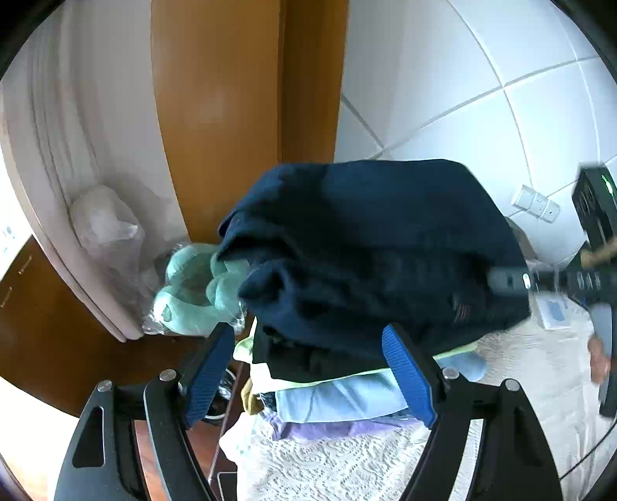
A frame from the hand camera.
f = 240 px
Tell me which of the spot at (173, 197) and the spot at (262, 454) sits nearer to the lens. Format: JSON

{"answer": "spot at (262, 454)"}

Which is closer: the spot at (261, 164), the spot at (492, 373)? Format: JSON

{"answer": "spot at (492, 373)"}

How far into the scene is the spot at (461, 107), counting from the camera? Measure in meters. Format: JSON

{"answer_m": 0.451}

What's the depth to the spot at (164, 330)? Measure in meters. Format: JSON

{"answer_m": 0.479}

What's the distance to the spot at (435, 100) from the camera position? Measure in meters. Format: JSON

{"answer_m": 0.464}

